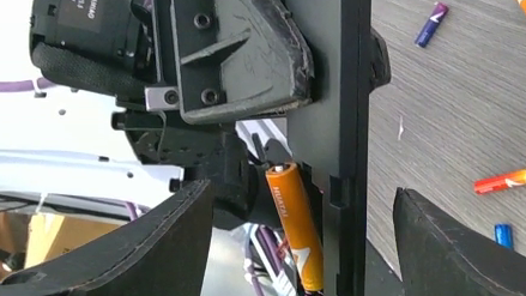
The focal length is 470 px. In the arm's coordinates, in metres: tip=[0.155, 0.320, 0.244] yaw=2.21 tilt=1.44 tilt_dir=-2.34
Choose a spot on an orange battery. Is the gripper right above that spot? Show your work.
Orange battery: pixel (294, 225)
Where the gripper would land: (302, 194)
Error right in the picture ≈ -0.001 m
Error up in the picture ≈ -0.011 m
Picture right, in the arm's axes = (cos(yaw), sin(yaw)) = (cos(2.21), sin(2.21)) = (-0.597, 0.803)
Picture up, in the arm's axes = (-sin(yaw), cos(yaw)) = (-0.803, -0.597)
Move = error right × picture right + error up × picture up = -0.001 × (-0.597, 0.803) + (-0.011) × (-0.803, -0.597) = (0.009, 0.006) m
Goal = tip + move = (0.155, 0.320) + (0.009, 0.006) = (0.164, 0.326) m
Distance to move = √(0.009² + 0.006²) = 0.011 m
Lined up (within 0.02 m)? 0.011 < 0.02, so yes
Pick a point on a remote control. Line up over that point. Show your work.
Remote control: pixel (333, 30)
Where the gripper would land: (302, 194)
Error right in the picture ≈ 0.046 m
Error up in the picture ≈ 0.023 m
Picture right, in the arm's axes = (cos(yaw), sin(yaw)) = (cos(2.21), sin(2.21)) = (-0.597, 0.803)
Picture up, in the arm's axes = (-sin(yaw), cos(yaw)) = (-0.803, -0.597)
Move = error right × picture right + error up × picture up = 0.046 × (-0.597, 0.803) + 0.023 × (-0.803, -0.597) = (-0.046, 0.023) m
Goal = tip + move = (0.155, 0.320) + (-0.046, 0.023) = (0.109, 0.343) m
Distance to move = √((-0.046)² + 0.023²) = 0.051 m
Lined up before moving (within 0.02 m)? 0.051 ≥ 0.02, so no
